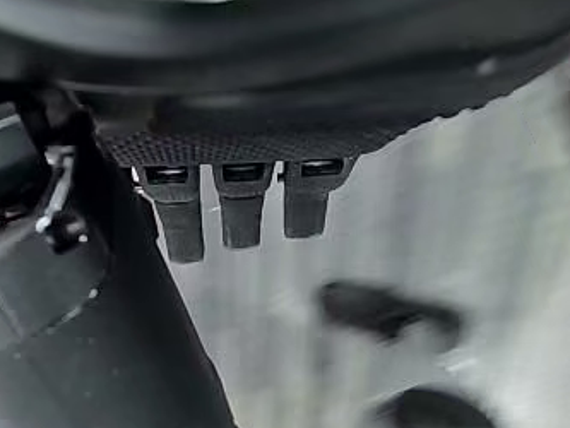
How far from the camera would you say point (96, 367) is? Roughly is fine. Somewhere near 6 cm.
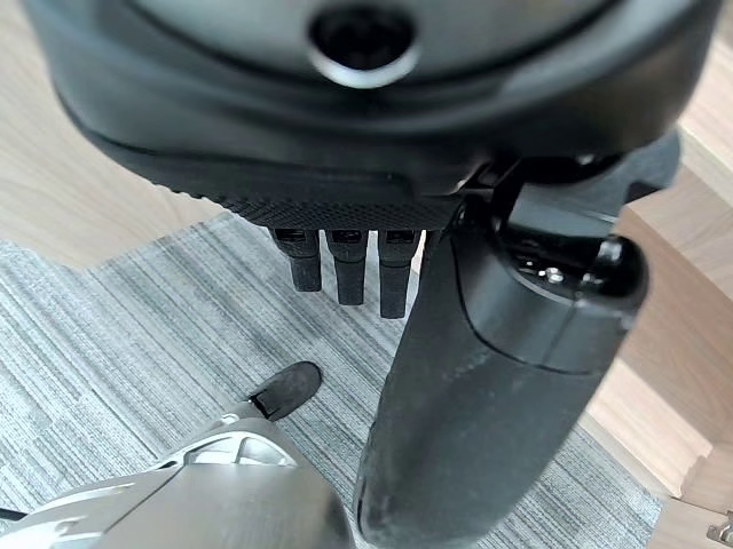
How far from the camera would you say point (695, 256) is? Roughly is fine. Somewhere near 53 cm.
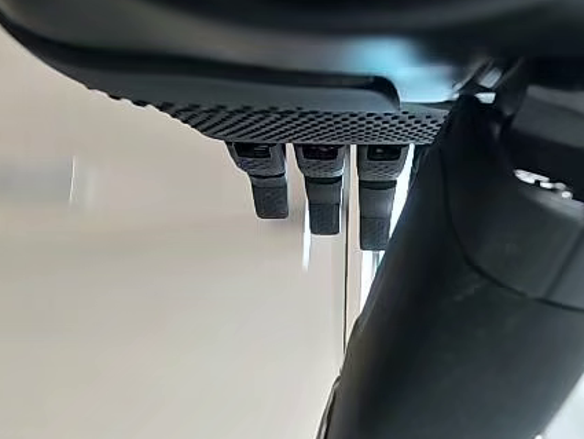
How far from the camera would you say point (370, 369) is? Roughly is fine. Somewhere near 7 cm.
